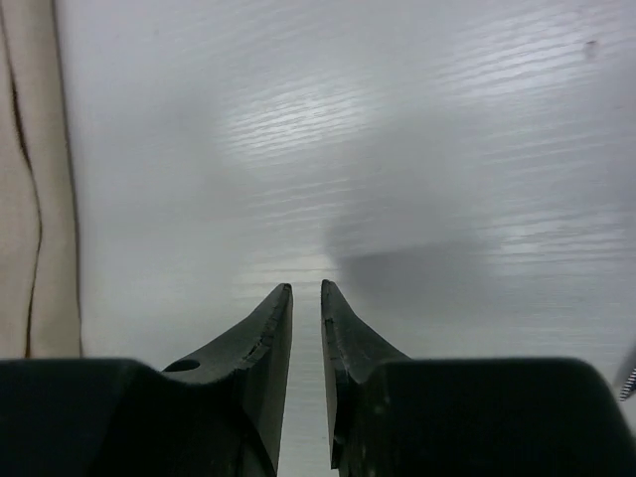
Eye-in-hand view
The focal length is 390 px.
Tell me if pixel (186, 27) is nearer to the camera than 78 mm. No.
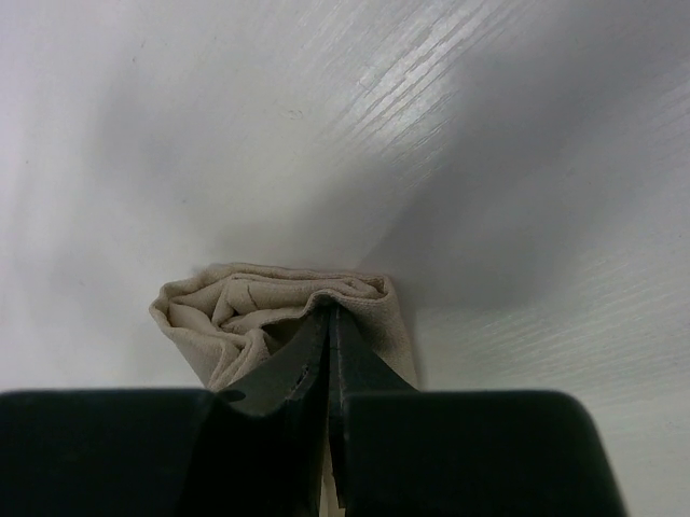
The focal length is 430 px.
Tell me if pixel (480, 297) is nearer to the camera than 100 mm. No.
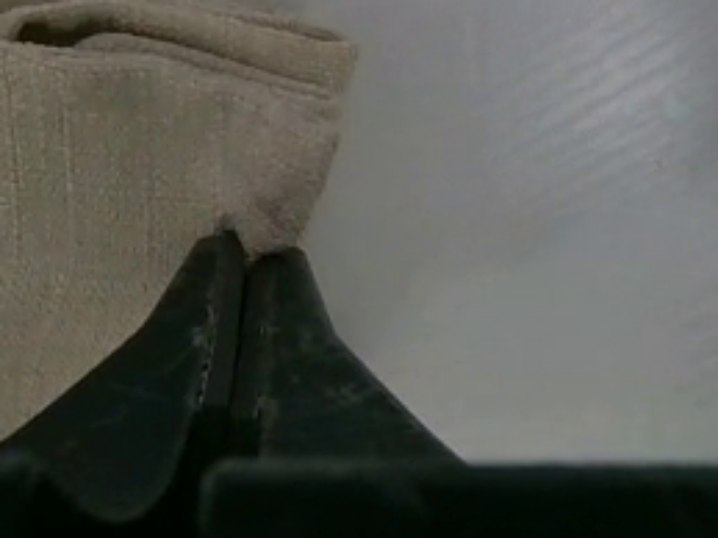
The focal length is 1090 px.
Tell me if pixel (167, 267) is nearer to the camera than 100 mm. No.
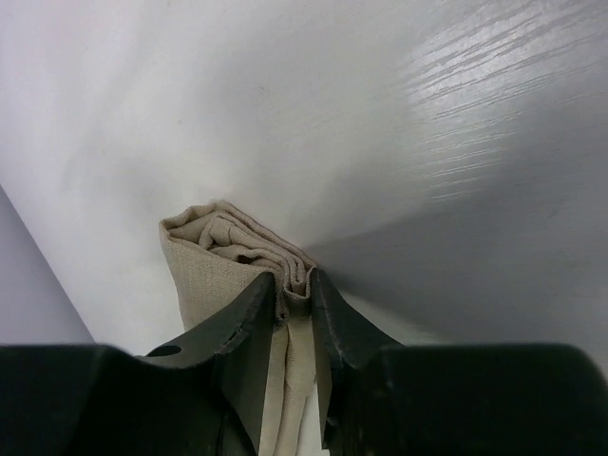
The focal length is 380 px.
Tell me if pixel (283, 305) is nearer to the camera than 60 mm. No.
